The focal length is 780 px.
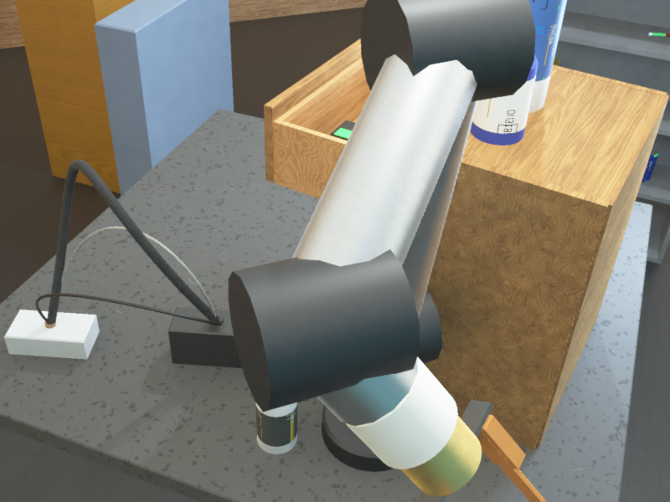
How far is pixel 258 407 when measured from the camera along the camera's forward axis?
0.950m

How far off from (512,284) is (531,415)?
7.74 inches

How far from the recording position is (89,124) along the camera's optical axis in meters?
2.780

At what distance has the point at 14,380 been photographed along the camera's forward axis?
1.069m

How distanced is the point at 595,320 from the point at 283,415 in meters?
0.519

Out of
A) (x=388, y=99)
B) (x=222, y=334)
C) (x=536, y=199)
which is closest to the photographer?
(x=388, y=99)

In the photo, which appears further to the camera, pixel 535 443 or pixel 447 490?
pixel 535 443

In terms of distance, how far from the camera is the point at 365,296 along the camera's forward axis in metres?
0.516

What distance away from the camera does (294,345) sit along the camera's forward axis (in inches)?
19.58

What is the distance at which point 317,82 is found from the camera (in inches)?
40.44

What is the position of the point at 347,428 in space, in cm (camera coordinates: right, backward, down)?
(1.5, -97.8, 22.3)

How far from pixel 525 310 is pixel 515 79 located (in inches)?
13.51

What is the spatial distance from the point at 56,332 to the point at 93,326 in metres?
0.051

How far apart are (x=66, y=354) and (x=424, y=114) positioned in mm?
729

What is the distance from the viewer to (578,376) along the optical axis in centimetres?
111.2

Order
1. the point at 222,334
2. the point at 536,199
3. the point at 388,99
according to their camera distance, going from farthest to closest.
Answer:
the point at 222,334
the point at 536,199
the point at 388,99

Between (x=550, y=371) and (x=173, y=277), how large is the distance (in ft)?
1.565

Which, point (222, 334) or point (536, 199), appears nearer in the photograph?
point (536, 199)

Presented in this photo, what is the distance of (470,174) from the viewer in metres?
0.834

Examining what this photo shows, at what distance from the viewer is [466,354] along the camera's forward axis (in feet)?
3.200

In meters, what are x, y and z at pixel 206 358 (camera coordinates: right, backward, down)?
(-0.180, -1.091, 0.150)

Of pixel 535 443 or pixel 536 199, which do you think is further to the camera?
pixel 535 443

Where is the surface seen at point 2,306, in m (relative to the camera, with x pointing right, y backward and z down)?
(-0.504, -1.185, 0.084)
